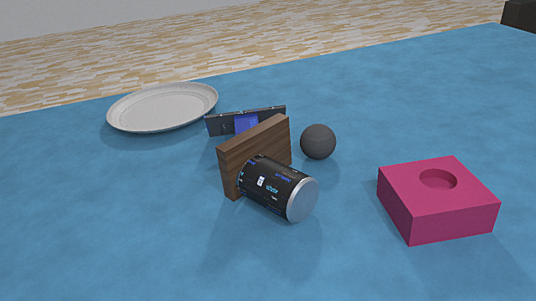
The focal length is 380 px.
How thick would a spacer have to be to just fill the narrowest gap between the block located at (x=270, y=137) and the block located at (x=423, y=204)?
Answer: 167 millimetres
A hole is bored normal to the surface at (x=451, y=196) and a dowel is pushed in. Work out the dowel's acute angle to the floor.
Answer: 90°
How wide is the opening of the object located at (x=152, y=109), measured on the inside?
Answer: 264 millimetres
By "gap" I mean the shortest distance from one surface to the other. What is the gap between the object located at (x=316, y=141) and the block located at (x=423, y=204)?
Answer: 111 millimetres
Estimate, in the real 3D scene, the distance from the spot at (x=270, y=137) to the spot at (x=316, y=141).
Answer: 84 millimetres
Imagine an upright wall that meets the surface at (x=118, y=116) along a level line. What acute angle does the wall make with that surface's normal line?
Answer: 25°
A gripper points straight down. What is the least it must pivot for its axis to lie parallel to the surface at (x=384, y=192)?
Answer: 0°
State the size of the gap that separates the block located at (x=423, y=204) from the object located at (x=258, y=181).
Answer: 96 millimetres
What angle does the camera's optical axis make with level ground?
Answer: 33°
